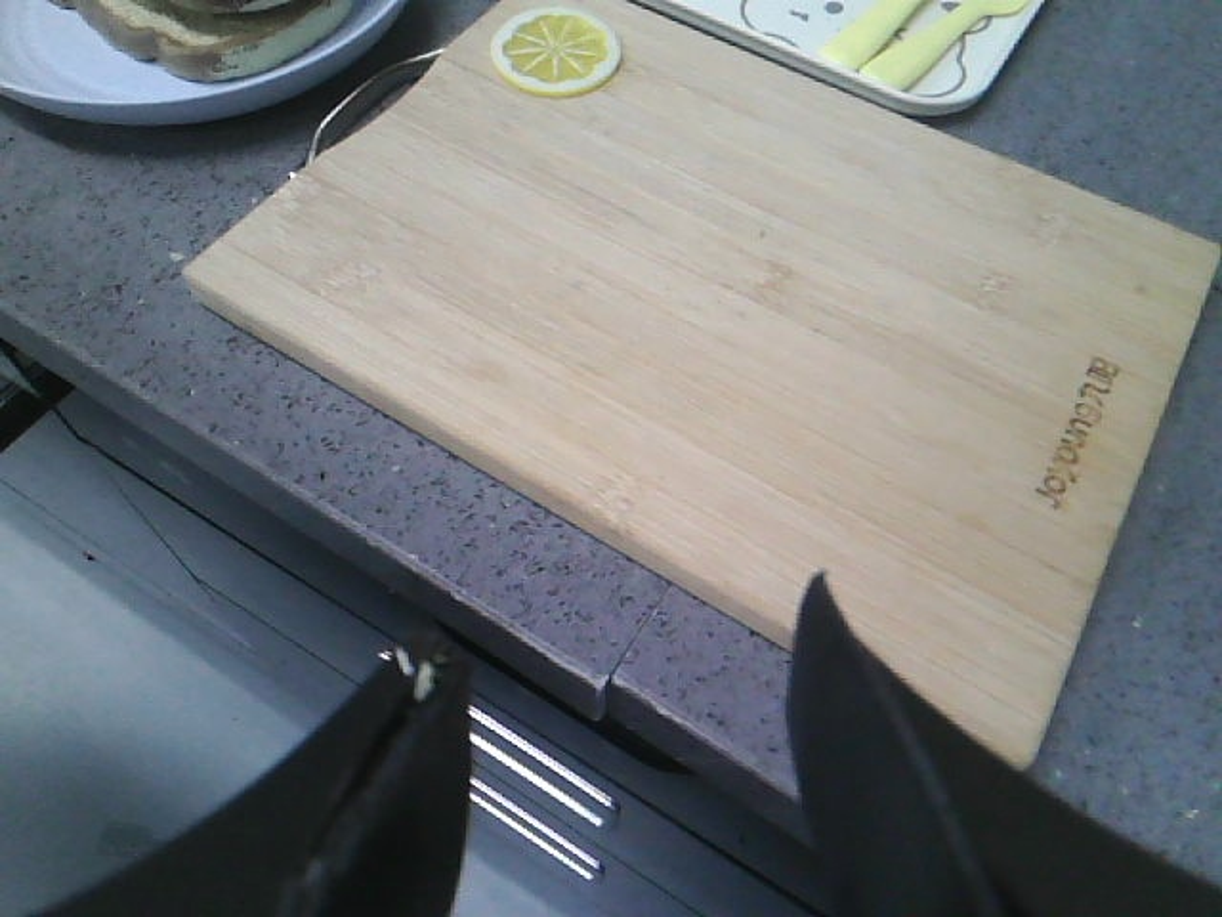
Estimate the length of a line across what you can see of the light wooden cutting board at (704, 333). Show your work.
Real span ≈ 32.7 cm
Opposite edges: (308, 169), (1125, 508)
Span in pixels = sqrt((1125 - 308)^2 + (508 - 169)^2) = 885 px
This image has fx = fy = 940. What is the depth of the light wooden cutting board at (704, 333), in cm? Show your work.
Distance from the camera = focal length * real span / span in pixels = 940 * 32.7 / 885 = 34.7 cm
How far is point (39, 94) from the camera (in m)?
0.392
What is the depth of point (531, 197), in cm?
37.8
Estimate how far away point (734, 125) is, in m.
0.405
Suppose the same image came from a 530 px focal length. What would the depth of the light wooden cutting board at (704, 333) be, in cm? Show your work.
Distance from the camera = focal length * real span / span in pixels = 530 * 32.7 / 885 = 19.6 cm
